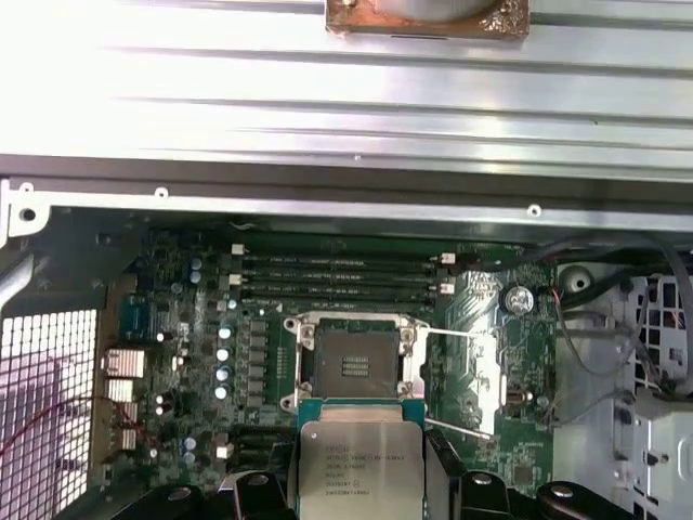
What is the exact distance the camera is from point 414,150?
0.330m

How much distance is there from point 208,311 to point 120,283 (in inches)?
2.34

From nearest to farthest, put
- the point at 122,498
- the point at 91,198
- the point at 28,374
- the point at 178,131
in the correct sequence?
the point at 91,198
the point at 28,374
the point at 122,498
the point at 178,131

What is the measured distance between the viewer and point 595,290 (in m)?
0.320

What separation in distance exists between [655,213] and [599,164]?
19.9cm

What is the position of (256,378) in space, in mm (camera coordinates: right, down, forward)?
(-63, 78, 295)

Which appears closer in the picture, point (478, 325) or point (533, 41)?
point (478, 325)

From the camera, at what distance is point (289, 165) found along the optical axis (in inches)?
6.16

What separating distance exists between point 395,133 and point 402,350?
16.4 cm

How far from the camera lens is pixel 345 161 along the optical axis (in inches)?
12.91

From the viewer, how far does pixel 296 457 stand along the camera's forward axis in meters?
0.137

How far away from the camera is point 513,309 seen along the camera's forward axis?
0.989 ft

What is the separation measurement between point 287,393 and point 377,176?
0.196 meters

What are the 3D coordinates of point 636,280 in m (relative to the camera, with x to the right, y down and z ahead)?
(0.215, 0.011, 0.316)

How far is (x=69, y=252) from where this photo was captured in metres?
0.196

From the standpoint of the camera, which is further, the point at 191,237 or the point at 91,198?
the point at 191,237

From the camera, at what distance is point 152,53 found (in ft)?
1.075
